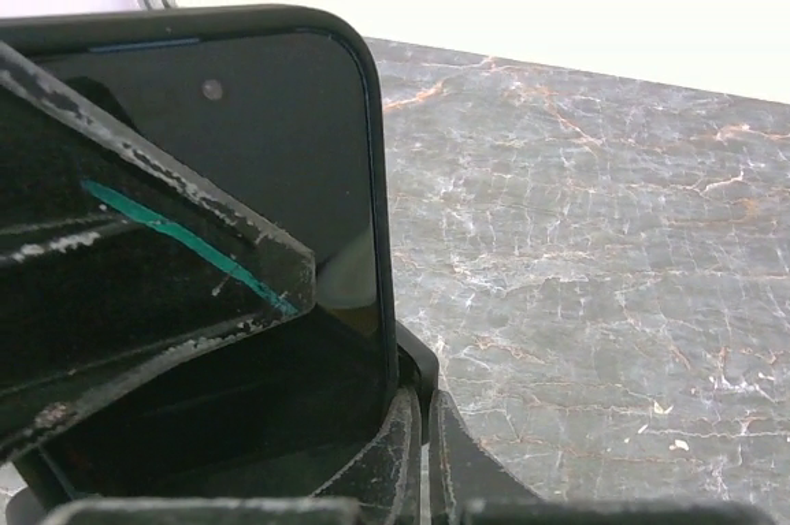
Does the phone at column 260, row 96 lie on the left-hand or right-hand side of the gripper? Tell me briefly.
That's left.

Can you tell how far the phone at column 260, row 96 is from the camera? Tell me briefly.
Around 8.3 cm.

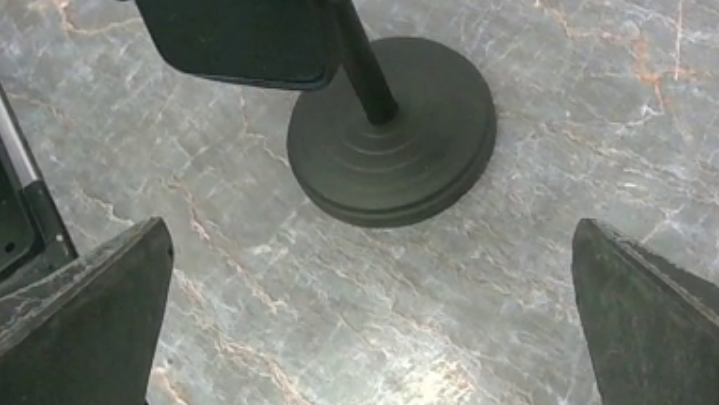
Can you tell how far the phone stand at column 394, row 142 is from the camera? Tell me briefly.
Around 37.3 cm.

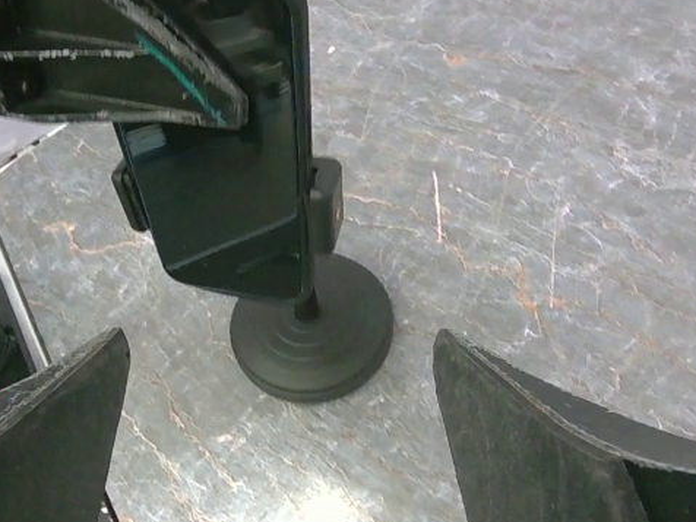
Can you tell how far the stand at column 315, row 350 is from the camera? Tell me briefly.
Around 37.5 cm.

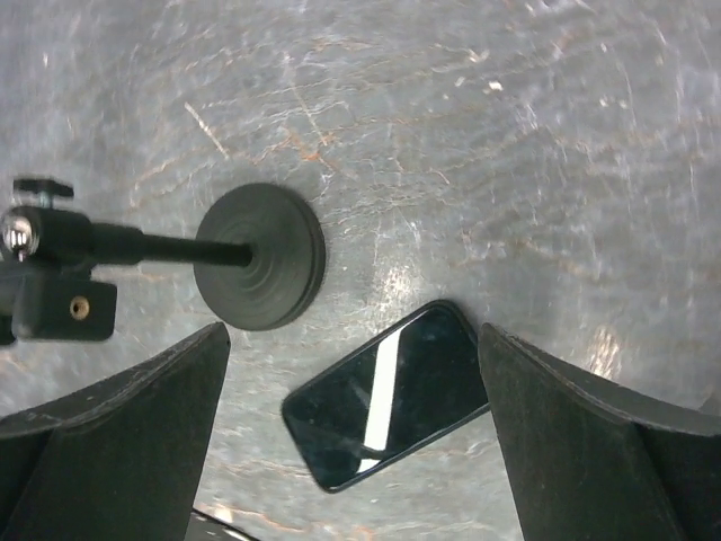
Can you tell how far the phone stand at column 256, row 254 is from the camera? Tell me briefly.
Around 32.0 cm.

